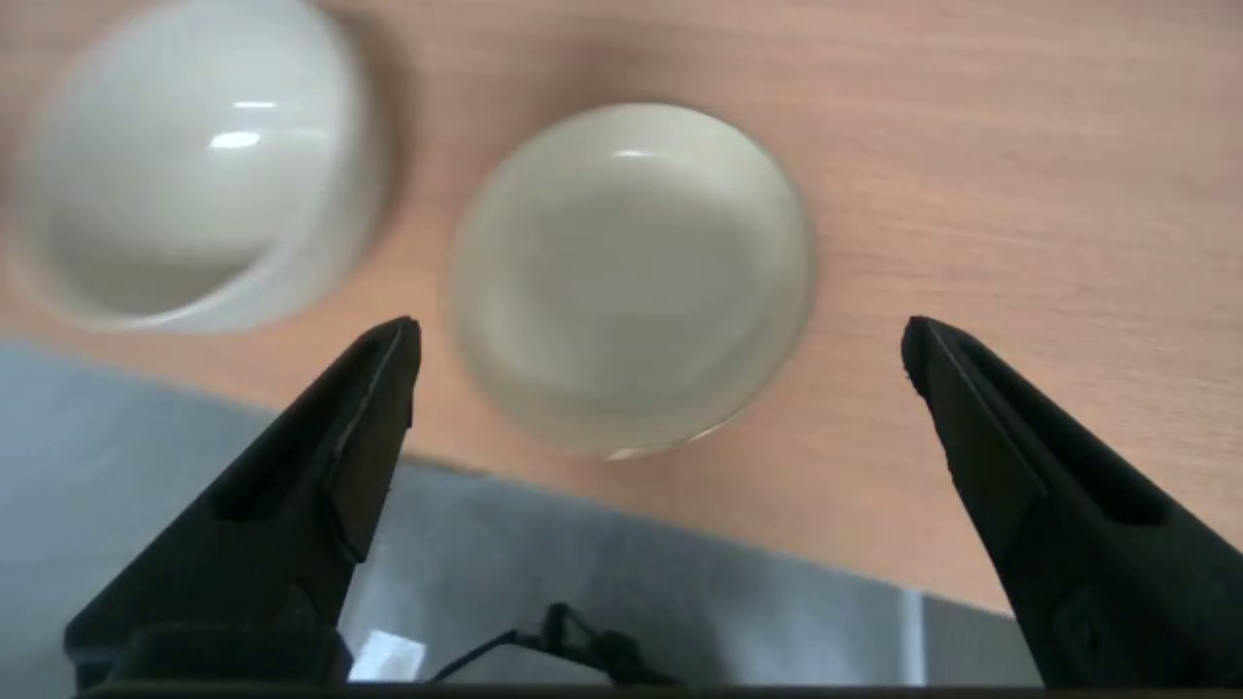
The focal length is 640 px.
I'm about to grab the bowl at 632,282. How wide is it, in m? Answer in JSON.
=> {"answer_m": 0.155}
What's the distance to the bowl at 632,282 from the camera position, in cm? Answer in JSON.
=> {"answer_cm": 27.5}
